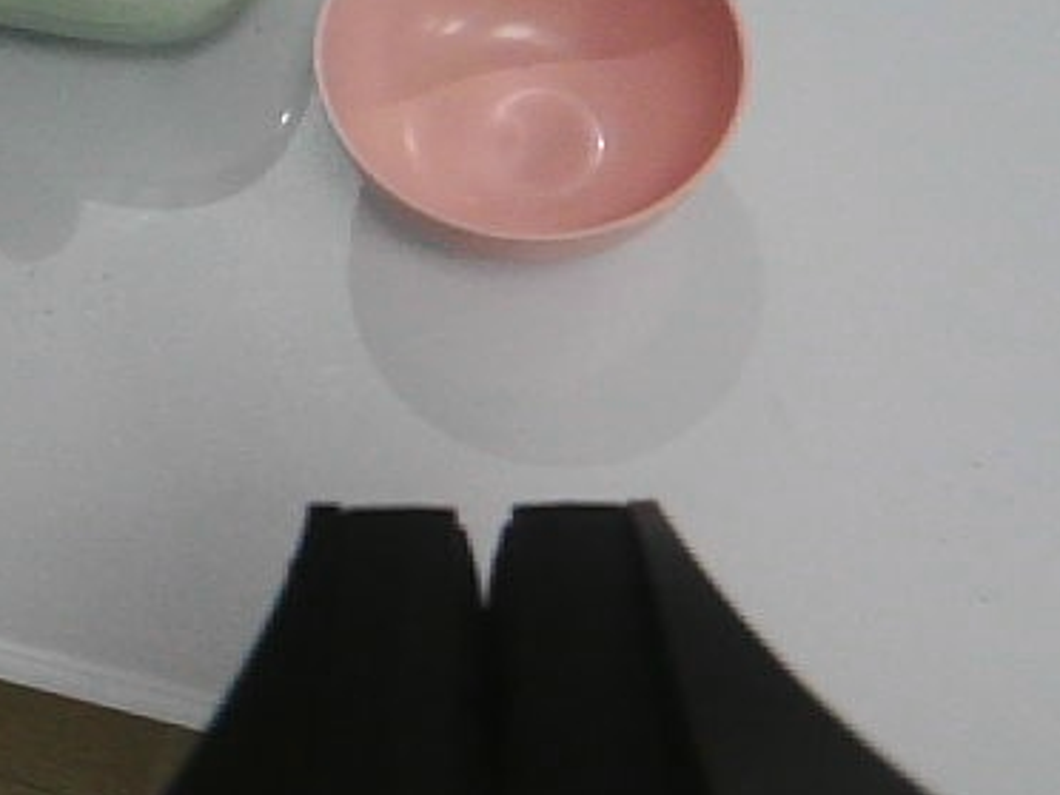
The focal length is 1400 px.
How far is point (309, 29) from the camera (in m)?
0.50
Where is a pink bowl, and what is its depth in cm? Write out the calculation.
Pixel: (528, 49)
Edge pixels: (317, 64), (745, 64)
Size in pixels = 745 − 317 = 428 px
Actual size ≈ 13.4 cm
Depth = focal length × actual size ÷ size in pixels = 1400 × 13.4 ÷ 428 = 43.8 cm
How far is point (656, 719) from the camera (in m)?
0.09
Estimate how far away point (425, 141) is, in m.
0.47
